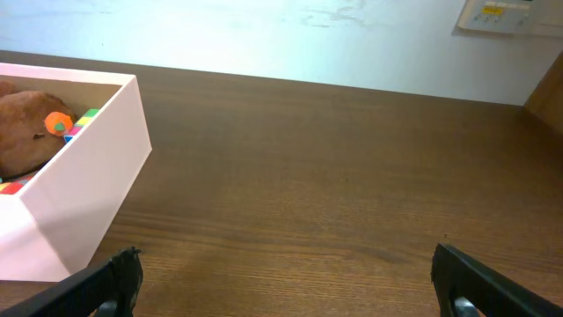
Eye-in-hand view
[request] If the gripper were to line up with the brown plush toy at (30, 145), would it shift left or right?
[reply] left
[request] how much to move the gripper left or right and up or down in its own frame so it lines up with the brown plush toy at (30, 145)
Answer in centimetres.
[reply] left by 24.7, down by 3.4
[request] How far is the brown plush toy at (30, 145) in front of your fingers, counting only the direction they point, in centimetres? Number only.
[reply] 18.5
